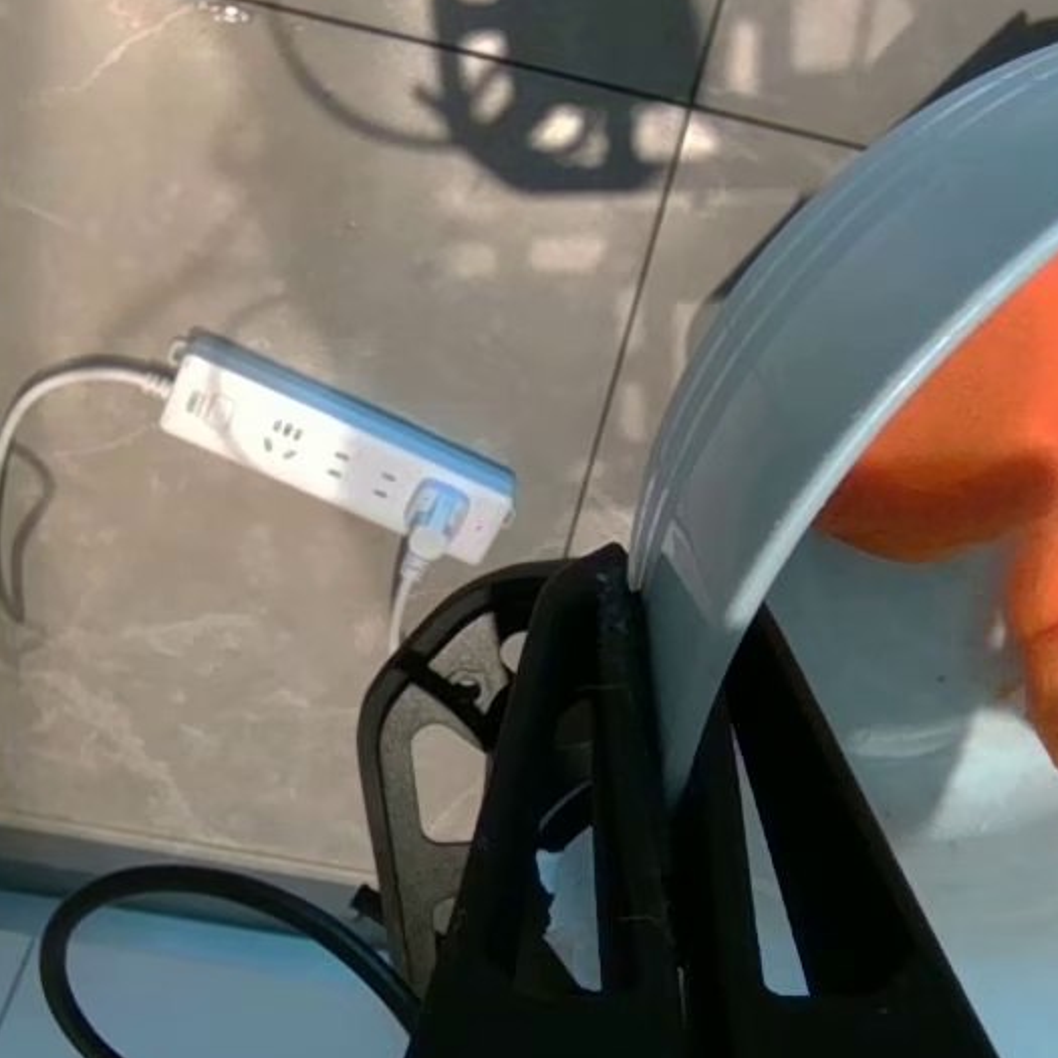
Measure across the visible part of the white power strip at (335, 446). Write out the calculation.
True span ≈ 20.9 cm
Opposite edges: (175, 377), (506, 520)
Span in the image = √((506 - 175)² + (520 - 377)²) = 361 px
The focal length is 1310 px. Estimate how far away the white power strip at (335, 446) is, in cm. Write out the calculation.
Depth = focal length · true span / span in the image = 1310 · 20.9 / 361 = 75.8 cm
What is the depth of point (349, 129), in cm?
69.0
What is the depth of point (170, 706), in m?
0.916
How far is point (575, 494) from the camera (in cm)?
81.6
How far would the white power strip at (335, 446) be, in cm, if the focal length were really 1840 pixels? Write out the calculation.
Depth = focal length · true span / span in the image = 1840 · 20.9 / 361 = 106.5 cm
